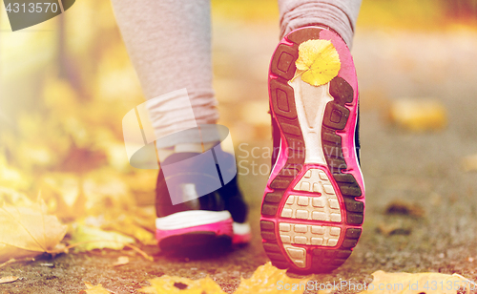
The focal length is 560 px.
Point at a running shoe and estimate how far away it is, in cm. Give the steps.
Pixel: (312, 162)
Endpoints: (312, 271), (314, 27)
Span in pixels = sqrt((314 - 312)**2 + (271 - 27)**2) = 244 px
Physical span ~ 24.0 cm
Depth = focal length * physical span / span in pixels = 560 * 24.0 / 244 = 55.1 cm
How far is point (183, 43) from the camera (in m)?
0.609
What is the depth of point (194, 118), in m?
0.615
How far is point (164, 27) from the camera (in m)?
0.601
